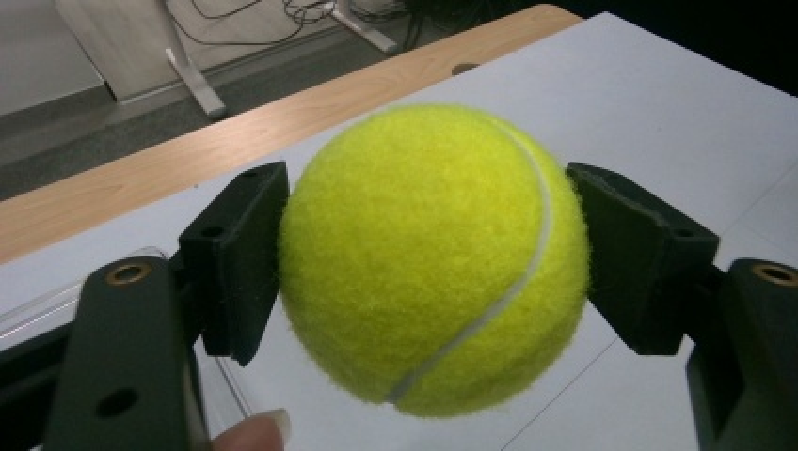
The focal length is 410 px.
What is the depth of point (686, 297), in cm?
7.8
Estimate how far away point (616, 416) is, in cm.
24.2
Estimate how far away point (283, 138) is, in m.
0.426
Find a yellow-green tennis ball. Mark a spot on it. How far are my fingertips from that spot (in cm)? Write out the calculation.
Where the fingertips would meet: pixel (417, 208), depth ~ 10.8 cm
Yellow-green tennis ball: pixel (433, 233), depth ~ 7.7 cm
Ahead = object depth - fingertip depth = 7.7 - 10.8 = -3.1 cm
Right of the fingertips ~ 0.2 cm
Down from the fingertips ~ 0.6 cm
Total distance = sqrt(ahead**2 + right**2 + down**2) = sqrt((-3.1)**2 + 0.2**2 + 0.6**2) = 3.2 cm
